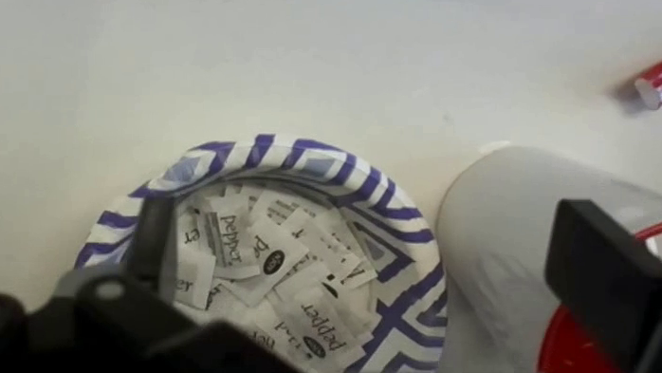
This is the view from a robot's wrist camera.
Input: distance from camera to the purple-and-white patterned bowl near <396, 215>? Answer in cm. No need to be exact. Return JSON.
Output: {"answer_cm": 27}
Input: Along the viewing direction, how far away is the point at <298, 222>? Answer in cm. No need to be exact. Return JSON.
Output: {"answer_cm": 29}
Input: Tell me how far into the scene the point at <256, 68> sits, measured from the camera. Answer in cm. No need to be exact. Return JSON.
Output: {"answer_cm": 28}
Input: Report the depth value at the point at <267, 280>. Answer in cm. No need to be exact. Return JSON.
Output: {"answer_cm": 30}
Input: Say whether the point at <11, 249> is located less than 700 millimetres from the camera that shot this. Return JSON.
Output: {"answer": true}
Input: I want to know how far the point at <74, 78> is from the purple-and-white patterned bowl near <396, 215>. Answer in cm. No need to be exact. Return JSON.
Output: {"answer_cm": 14}
